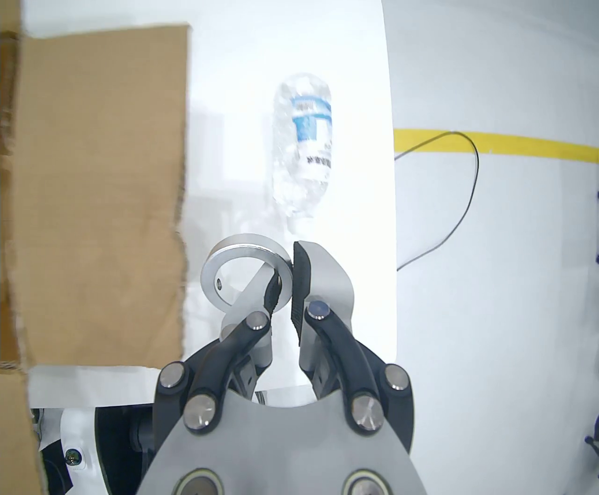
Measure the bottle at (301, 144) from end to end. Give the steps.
True size: about 18.0 cm
Edges: (300, 230), (303, 74)
Size in pixels = sqrt((303 - 300)^2 + (230 - 74)^2) = 156 px
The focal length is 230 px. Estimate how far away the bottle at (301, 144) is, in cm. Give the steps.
Distance from the camera = focal length * true size / size in pixels = 230 * 18.0 / 156 = 26.5 cm
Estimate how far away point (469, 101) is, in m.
1.00
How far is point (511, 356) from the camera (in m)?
1.07
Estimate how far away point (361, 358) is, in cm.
7.0
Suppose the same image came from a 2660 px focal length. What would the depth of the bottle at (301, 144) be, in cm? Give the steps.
Distance from the camera = focal length * true size / size in pixels = 2660 * 18.0 / 156 = 306.9 cm
